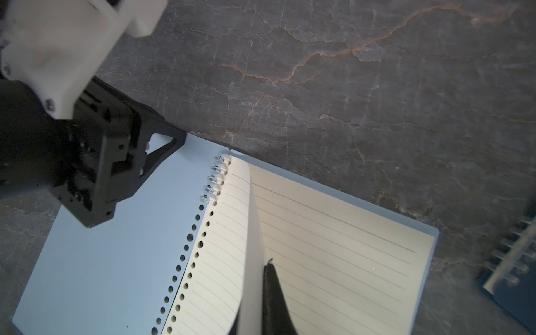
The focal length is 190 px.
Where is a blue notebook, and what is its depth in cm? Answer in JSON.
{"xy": [160, 271], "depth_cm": 18.5}
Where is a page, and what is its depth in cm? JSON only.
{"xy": [350, 260], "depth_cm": 15.1}
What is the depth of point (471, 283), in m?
0.133
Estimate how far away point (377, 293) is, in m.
0.144
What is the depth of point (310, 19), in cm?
19.1
